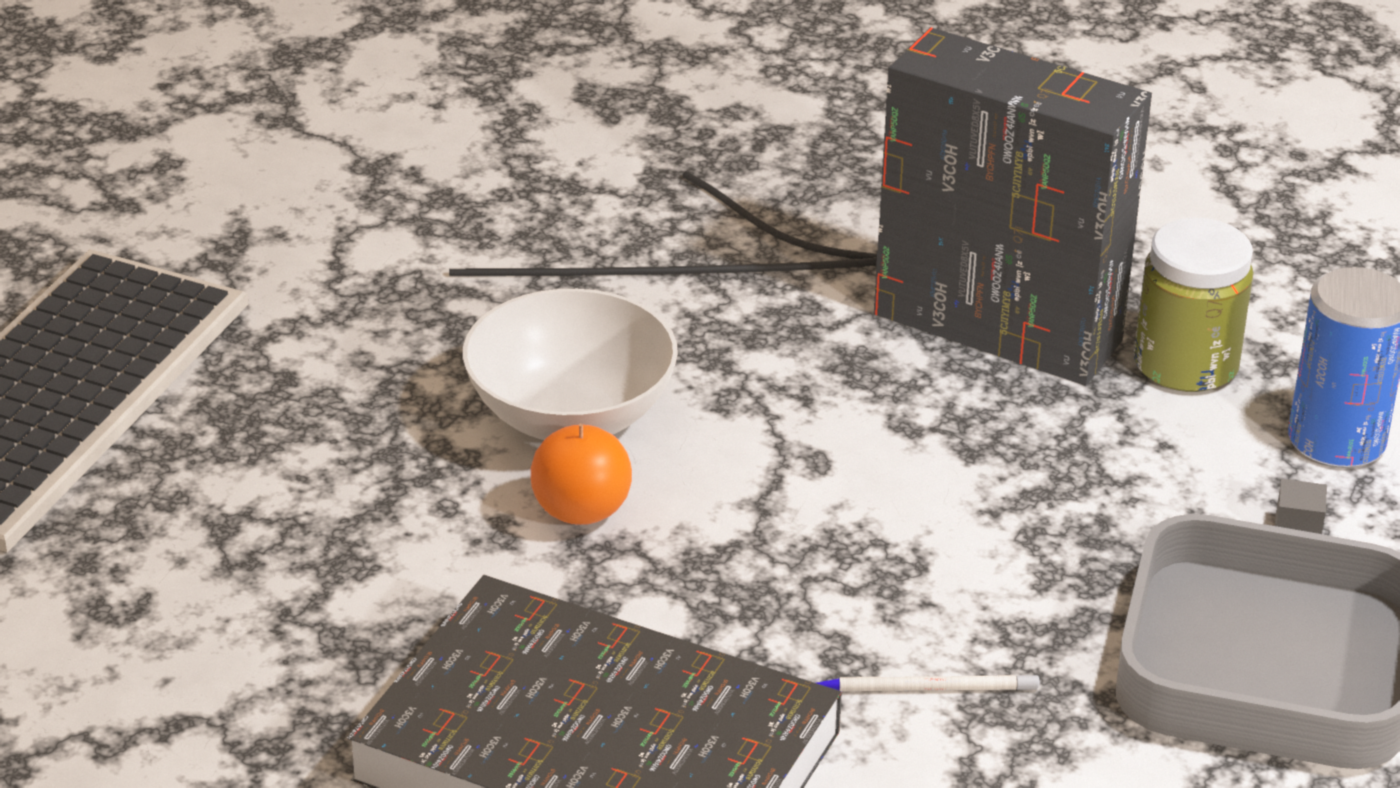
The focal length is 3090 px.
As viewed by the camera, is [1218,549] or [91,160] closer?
[1218,549]

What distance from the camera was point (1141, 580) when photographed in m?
1.904

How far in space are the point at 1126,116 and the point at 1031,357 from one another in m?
0.200

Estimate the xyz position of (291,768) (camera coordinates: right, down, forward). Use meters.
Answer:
(-0.239, 0.220, 1.814)

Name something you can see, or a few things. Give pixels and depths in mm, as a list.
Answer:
- bowl (570, 360): 2124 mm
- can (1348, 368): 2005 mm

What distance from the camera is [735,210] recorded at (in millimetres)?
2290

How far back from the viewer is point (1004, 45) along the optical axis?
8.184ft

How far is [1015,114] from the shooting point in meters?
2.036

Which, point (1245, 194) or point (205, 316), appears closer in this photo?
point (205, 316)

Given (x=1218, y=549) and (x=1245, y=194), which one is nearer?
(x=1218, y=549)

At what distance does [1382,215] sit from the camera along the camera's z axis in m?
2.303

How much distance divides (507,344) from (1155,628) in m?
0.489

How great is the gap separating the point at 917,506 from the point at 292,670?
0.424m

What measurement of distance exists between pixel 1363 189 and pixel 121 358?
3.053 feet

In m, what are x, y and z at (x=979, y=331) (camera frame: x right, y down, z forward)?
(0.194, -0.043, 2.149)

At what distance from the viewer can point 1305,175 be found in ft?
7.695

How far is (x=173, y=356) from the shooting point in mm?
2115

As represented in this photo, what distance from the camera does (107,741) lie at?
6.004 feet
